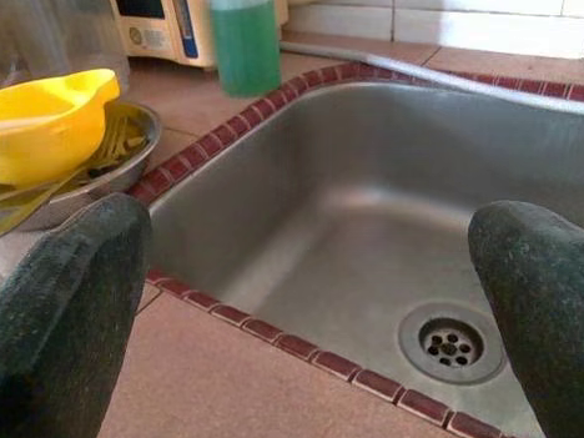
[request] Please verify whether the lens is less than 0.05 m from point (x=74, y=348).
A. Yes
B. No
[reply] B
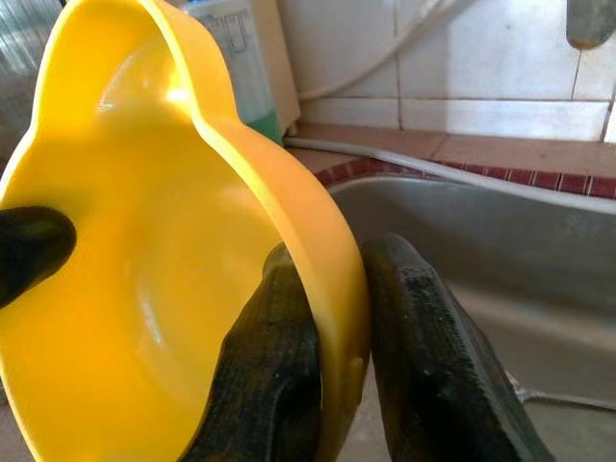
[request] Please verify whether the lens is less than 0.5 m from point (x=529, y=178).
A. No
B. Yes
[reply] B
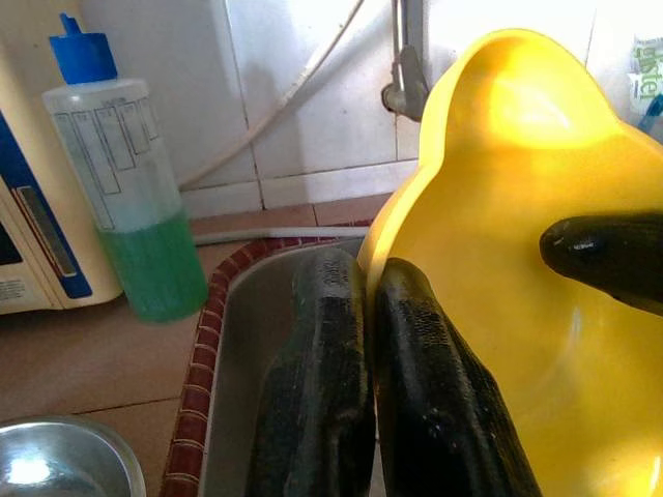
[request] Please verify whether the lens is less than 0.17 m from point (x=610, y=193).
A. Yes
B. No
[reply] A
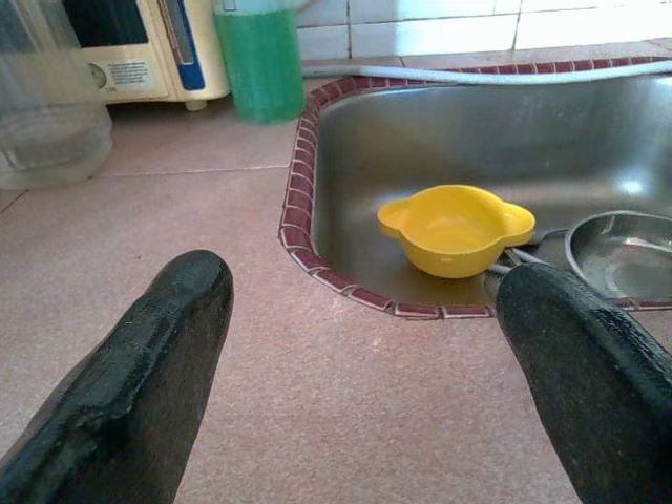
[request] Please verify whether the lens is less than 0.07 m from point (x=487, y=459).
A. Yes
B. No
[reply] B
